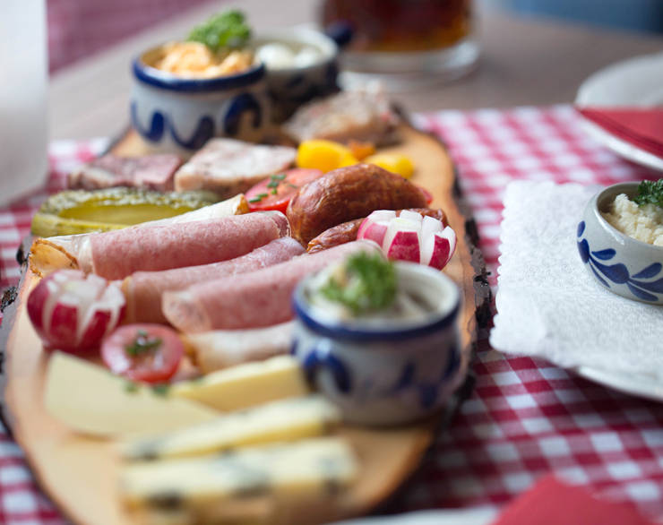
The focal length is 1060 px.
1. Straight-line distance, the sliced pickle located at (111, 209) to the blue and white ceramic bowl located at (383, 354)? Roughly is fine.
22 cm
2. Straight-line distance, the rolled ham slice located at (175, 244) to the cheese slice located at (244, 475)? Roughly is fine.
16 cm
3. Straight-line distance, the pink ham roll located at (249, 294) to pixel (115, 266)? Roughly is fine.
7 cm
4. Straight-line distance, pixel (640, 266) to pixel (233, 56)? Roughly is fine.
30 cm
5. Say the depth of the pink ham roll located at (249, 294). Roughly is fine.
The camera is 46 cm from the pink ham roll located at (249, 294).
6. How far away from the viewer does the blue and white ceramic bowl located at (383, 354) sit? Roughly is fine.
40 cm or so.
